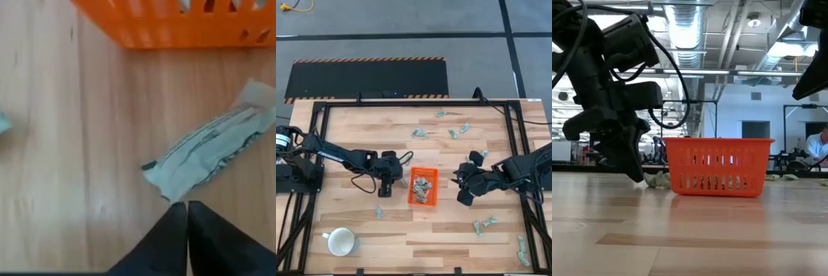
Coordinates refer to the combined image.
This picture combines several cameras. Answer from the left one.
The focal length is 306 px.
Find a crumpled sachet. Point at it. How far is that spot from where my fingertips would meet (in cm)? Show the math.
Where the fingertips would meet: pixel (189, 215), depth ≈ 11.0 cm
Crumpled sachet: pixel (220, 151), depth ≈ 11.4 cm
Ahead = object depth - fingertip depth = 11.4 - 11.0 = 0.4 cm
Right of the fingertips ≈ 1.2 cm
Down from the fingertips ≈ -2.3 cm
Total distance = √(ahead² + right² + down²) = √(0.4² + 1.2² + (-2.3)²) = 2.6 cm
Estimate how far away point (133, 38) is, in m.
0.11
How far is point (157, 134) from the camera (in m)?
0.12
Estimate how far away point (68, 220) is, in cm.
11.9
